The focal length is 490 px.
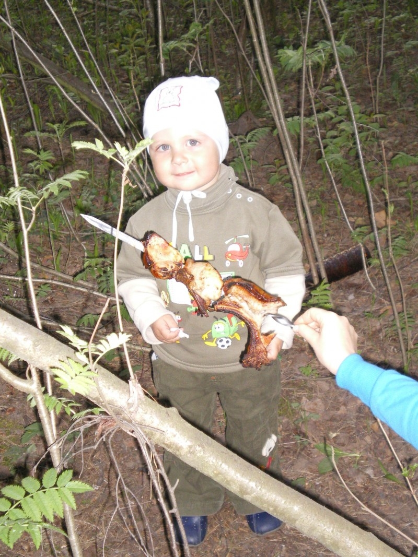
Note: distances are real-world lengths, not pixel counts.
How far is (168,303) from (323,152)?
7.34ft

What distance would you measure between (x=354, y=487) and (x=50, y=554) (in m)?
1.94

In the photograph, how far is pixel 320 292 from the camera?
3.01 m

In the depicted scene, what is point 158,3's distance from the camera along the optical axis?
2.89 meters

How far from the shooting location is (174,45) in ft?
12.3

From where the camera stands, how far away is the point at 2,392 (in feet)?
13.0

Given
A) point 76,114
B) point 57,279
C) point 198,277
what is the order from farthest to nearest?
point 76,114 > point 57,279 > point 198,277

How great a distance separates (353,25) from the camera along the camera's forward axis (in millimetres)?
7227

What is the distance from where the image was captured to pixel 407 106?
605cm

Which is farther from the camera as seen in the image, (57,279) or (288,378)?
(57,279)

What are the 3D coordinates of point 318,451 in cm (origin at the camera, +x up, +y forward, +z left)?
(-119, 338, -75)

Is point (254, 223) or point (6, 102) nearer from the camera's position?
point (254, 223)

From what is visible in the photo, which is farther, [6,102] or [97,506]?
[6,102]

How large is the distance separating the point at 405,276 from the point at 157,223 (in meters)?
2.70

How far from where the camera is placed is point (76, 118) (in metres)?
6.39

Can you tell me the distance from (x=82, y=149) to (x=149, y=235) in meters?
4.33

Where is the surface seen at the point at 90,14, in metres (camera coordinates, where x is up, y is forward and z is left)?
(4.22, 7.88, 1.89)

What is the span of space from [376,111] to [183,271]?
403cm

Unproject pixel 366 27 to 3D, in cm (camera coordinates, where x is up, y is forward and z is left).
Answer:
(363, 711, -227)

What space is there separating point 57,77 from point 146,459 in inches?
155

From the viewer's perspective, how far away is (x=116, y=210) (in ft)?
16.8

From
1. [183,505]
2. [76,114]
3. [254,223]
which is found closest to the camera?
[254,223]

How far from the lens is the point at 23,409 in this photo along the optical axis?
3799 millimetres
